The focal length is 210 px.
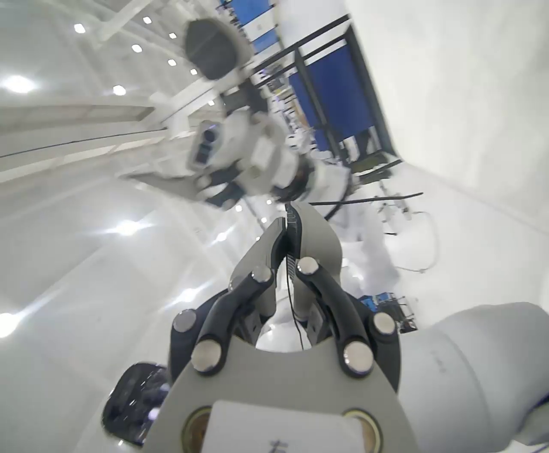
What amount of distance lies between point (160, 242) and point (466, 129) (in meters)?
4.470

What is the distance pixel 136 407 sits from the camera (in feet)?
1.191

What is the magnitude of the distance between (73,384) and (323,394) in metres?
4.149

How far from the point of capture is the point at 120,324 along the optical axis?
2.970 meters

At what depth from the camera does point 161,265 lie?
147.72 inches

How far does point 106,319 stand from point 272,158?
4.043m

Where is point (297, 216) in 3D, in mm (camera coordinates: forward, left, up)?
(111, -10, -1)

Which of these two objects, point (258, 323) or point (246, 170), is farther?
point (246, 170)

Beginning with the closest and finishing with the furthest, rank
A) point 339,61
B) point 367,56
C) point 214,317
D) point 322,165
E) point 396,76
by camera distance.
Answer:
point 214,317 < point 322,165 < point 396,76 < point 367,56 < point 339,61

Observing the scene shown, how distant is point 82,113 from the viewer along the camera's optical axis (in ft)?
10.010

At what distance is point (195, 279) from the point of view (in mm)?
4257

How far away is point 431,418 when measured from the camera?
0.280 m

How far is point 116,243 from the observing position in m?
3.237

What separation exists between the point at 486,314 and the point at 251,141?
1.688 ft

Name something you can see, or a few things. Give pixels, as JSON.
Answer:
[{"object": "thin black zip tie", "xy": [289, 288]}]

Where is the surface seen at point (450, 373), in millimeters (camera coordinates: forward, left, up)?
(307, -272, -256)

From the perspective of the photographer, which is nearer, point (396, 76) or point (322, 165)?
point (322, 165)

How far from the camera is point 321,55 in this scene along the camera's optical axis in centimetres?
129.8
